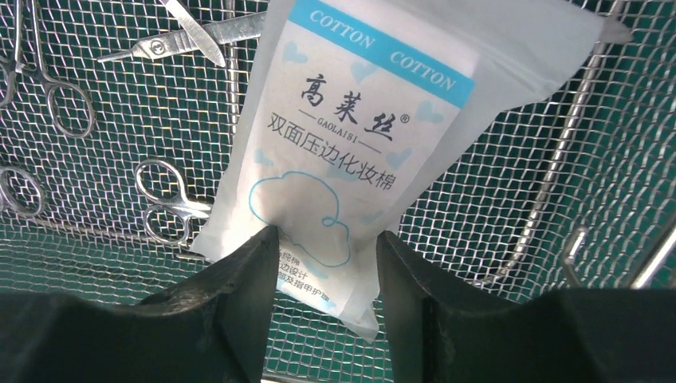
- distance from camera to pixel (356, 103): 5 inches
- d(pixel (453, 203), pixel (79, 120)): 8 inches
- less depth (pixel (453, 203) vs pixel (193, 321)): Pixel (193, 321)
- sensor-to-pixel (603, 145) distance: 6 inches
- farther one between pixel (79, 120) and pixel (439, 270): Pixel (79, 120)
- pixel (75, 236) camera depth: 8 inches
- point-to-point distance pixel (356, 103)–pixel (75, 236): 8 inches
